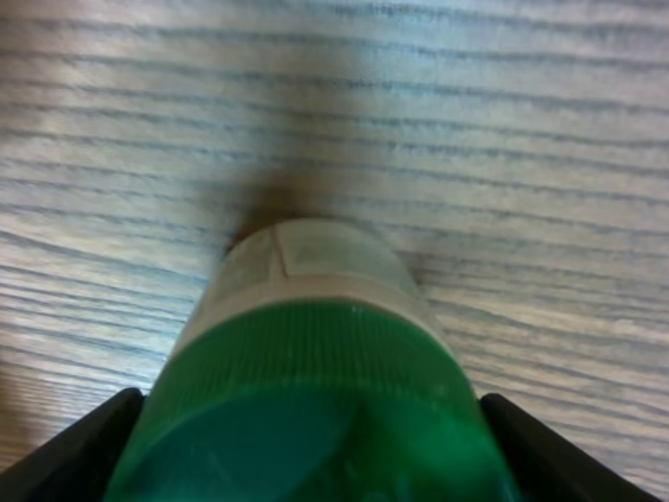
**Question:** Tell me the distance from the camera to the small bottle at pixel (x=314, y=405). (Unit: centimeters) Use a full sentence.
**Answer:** The distance between the lens and the small bottle at pixel (x=314, y=405) is 6 centimeters.

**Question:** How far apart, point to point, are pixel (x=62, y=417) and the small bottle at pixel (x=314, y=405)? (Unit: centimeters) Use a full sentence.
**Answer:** The direct distance between pixel (x=62, y=417) and the small bottle at pixel (x=314, y=405) works out to 14 centimeters.

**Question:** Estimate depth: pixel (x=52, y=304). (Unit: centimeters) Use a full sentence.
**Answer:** By my estimate, pixel (x=52, y=304) is 14 centimeters from the camera.

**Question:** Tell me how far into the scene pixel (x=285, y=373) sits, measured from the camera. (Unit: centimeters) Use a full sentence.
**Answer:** In camera coordinates, pixel (x=285, y=373) has a depth of 6 centimeters.

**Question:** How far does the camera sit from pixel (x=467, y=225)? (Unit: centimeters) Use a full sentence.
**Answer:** Pixel (x=467, y=225) lies at roughly 14 centimeters from the camera.

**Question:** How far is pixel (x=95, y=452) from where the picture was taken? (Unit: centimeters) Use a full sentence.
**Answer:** Pixel (x=95, y=452) lies at roughly 7 centimeters from the camera.

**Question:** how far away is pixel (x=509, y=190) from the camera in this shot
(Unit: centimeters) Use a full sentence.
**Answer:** Looking through the camera, pixel (x=509, y=190) is about 14 centimeters away.

